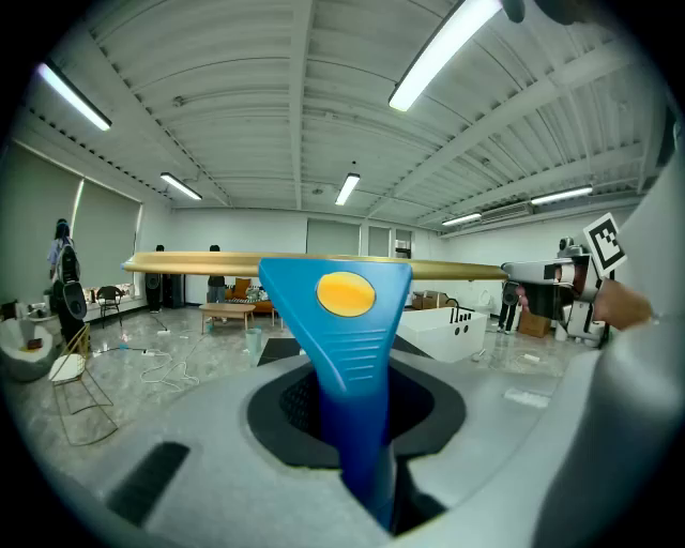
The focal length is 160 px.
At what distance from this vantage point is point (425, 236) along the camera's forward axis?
537.7cm

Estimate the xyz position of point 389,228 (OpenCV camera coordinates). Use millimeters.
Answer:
(1338, -1381, 5035)

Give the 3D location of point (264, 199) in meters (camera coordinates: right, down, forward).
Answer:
(-2.107, -1.834, 3.679)

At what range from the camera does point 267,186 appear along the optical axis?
3055mm

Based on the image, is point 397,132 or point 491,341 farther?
point 491,341

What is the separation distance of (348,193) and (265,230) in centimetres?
251.1

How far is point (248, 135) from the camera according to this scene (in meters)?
1.573

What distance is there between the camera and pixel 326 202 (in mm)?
4009

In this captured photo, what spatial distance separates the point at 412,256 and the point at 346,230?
7.850 feet

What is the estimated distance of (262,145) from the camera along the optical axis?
181.1cm

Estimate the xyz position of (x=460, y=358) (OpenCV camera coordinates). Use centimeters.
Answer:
(159.8, 122.8, 185.3)

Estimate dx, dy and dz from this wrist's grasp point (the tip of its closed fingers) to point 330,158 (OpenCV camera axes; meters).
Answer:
(-0.281, -1.830, 2.141)

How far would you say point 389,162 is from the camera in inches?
88.98

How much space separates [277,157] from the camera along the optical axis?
2.145 m

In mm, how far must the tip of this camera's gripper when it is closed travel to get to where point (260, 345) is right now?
2467

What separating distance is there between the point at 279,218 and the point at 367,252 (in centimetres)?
265.8

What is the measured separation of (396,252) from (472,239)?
2629mm

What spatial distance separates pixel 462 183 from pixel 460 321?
8.401 ft

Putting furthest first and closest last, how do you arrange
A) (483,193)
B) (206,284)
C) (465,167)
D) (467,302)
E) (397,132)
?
(467,302) → (206,284) → (483,193) → (465,167) → (397,132)

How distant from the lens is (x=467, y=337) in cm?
186.5

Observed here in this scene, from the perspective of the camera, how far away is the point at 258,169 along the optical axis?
240.9 centimetres

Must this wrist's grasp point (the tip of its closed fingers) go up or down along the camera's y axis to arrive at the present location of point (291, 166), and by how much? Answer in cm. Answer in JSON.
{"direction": "up", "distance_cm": 184.8}

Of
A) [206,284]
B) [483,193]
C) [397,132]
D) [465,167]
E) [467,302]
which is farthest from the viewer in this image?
[467,302]

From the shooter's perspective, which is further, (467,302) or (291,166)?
(467,302)

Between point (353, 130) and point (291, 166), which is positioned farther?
point (291, 166)

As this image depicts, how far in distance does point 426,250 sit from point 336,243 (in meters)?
3.207

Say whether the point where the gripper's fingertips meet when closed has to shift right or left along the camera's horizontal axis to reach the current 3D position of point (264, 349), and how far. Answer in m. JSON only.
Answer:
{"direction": "left", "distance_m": 0.428}
